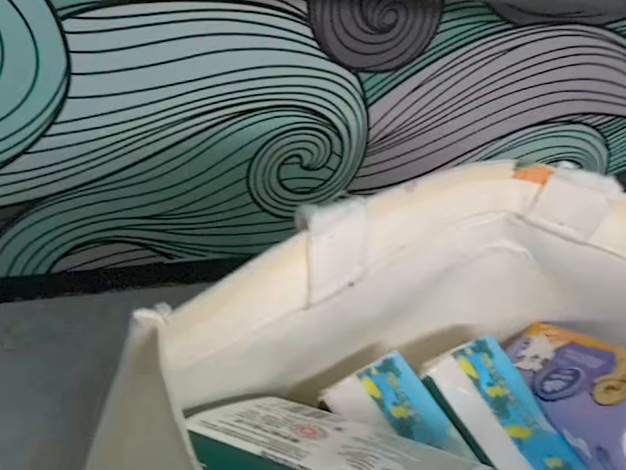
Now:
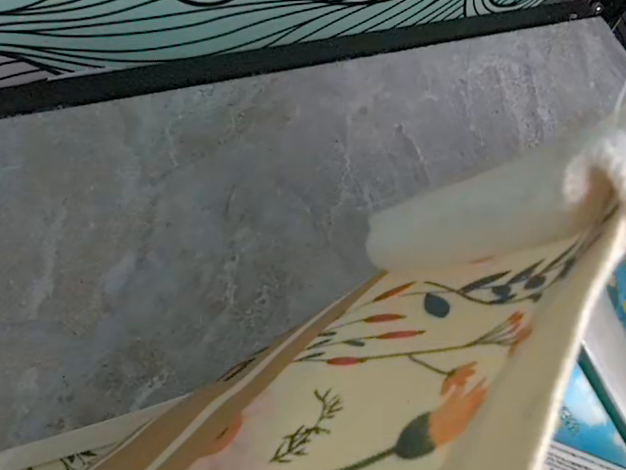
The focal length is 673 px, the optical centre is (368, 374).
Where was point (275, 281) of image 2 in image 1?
hidden
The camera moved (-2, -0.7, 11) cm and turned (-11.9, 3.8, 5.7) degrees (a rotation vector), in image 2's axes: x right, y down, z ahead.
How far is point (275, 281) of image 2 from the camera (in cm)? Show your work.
Match in image 1: hidden, so can't triangulate
Depth ≈ 45.6 cm
